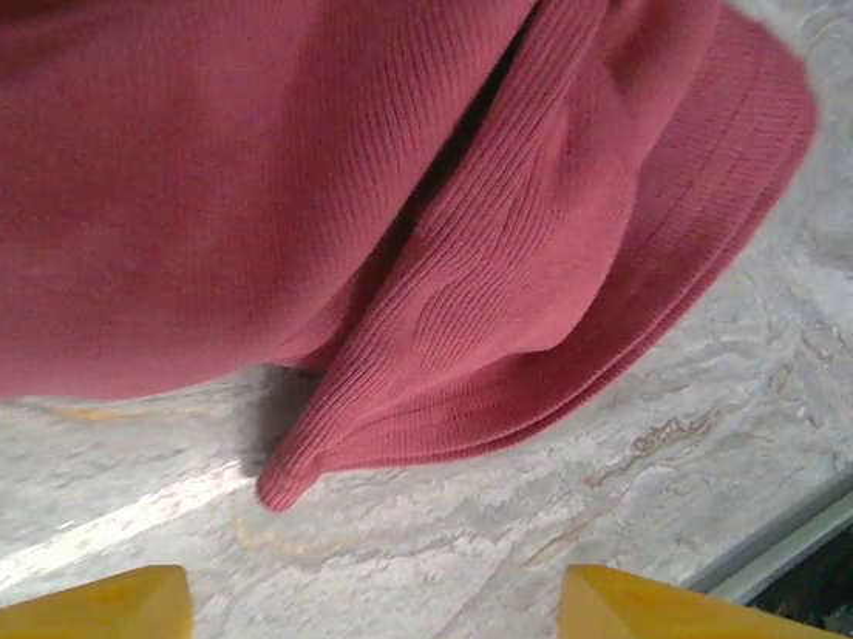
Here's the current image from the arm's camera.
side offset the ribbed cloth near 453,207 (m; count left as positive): -0.014
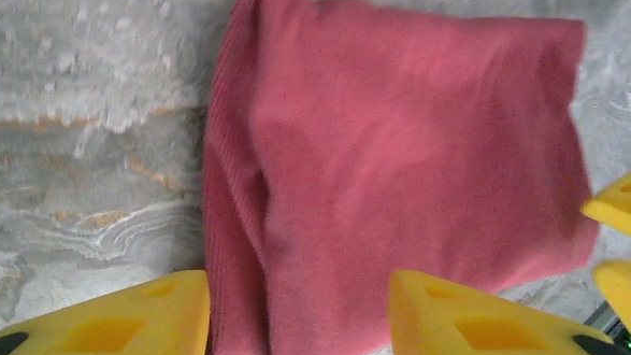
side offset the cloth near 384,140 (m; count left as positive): -0.038
